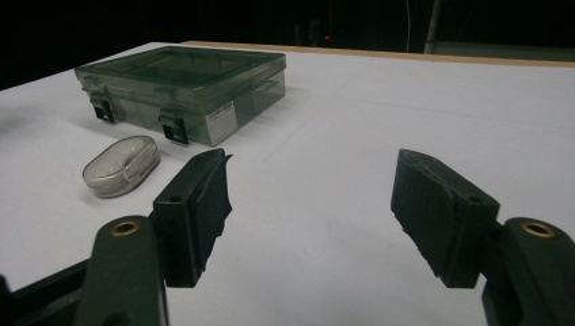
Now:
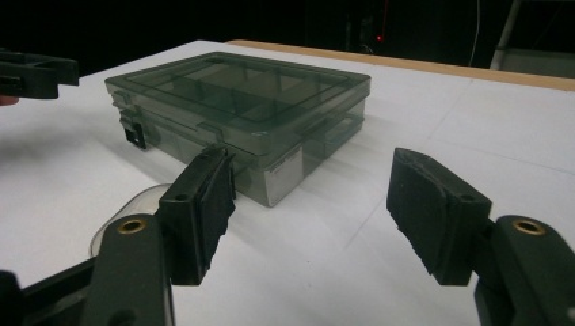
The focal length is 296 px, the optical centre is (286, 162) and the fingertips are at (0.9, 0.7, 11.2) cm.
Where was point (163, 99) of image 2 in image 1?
[125, 76]
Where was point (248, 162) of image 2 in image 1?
[193, 111]
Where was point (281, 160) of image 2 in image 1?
[218, 110]
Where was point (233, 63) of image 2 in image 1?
[182, 53]
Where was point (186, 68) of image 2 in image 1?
[144, 59]
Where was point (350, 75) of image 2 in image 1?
[270, 54]
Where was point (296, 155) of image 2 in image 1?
[229, 108]
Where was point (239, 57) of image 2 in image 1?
[186, 49]
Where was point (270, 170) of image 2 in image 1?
[209, 116]
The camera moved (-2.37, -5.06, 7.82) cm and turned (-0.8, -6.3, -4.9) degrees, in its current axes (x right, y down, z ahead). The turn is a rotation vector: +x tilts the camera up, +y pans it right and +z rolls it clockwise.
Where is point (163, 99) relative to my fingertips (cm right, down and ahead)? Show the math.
In image 1: (125, 76)
Lens distortion: small
Corrected for the turn = (125, 76) rotated by (0.8, 6.3, 4.9) degrees = (172, 64)
Disparity in y = 64 - 99 = -35 px
Pixels from centre = 64 - 162 = -98 px
Depth = (focal length * move down - pixels from centre * move ahead) / disparity = (296 * (-5.06) - (-98) * 7.82) / (-35) = (-1497.76 - (-766.36)) / (-35) = -731.4 / (-35) = 20.9 cm
Right of the camera = (x - centre x) * depth / focal length = (163 - 286) * 20.9 / 296 = -8.7 cm
Down from the camera = (y - centre y) * depth / focal length = (99 - 162) * 20.9 / 296 = -4.4 cm
From the fingertips = (right, down, depth) - fingertips = (-8.7, -4.4, 20.9) - (0.9, 0.7, 11.2) = (-9.6, -5.1, 9.7) cm
Would closing now pinch that exact spot? no
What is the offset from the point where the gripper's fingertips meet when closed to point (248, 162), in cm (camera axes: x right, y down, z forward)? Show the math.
In image 1: (193, 111)
Lens distortion: small
Corrected for the turn = (193, 111) rotated by (0.8, 6.3, 4.9) degrees = (232, 102)
Disparity in y = 102 - 162 = -60 px
Pixels from centre = 102 - 162 = -60 px
Depth = (focal length * move down - pixels from centre * move ahead) / disparity = (296 * (-5.06) - (-60) * 7.82) / (-60) = (-1497.76 - (-469.2)) / (-60) = -1028.56 / (-60) = 17.1 cm
Right of the camera = (x - centre x) * depth / focal length = (248 - 286) * 17.1 / 296 = -2.2 cm
Down from the camera = (y - centre y) * depth / focal length = (162 - 162) * 17.1 / 296 = 0.0 cm
From the fingertips = (right, down, depth) - fingertips = (-2.2, 0.0, 17.1) - (0.9, 0.7, 11.2) = (-3.1, -0.7, 5.9) cm
Would closing now pinch that exact spot? no
